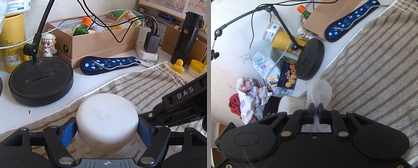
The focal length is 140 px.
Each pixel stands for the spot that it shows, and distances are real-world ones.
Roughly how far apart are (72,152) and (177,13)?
645 mm

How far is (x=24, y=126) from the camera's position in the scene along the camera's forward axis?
0.715 feet

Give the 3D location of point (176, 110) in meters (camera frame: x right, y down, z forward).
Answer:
(0.093, 0.035, 0.158)

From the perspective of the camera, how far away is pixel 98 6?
0.513 metres

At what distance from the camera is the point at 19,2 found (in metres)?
0.241

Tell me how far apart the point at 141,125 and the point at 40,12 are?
0.445 m

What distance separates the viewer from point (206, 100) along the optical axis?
138 mm

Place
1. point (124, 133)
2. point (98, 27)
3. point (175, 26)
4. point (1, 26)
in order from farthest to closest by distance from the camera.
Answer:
point (175, 26) > point (98, 27) > point (1, 26) > point (124, 133)

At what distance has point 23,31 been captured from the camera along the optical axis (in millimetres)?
300

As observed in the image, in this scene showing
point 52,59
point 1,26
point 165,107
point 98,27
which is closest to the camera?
point 165,107

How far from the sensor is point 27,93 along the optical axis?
246 millimetres

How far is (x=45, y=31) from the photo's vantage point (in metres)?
0.403

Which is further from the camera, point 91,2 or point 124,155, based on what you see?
point 91,2

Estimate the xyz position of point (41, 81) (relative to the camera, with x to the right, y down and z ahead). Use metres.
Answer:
(-0.132, -0.006, 0.278)

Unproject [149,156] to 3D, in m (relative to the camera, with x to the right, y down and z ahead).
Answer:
(0.023, 0.037, 0.061)

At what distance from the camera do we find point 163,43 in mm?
550

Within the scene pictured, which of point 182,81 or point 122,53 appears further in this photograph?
point 122,53

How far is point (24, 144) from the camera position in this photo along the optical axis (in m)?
0.068

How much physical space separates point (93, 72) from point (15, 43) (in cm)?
22.1

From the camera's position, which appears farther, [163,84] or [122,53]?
[122,53]

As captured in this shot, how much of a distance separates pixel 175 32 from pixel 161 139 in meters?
0.532

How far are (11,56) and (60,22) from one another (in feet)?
0.684

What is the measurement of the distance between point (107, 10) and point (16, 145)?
1.993 feet
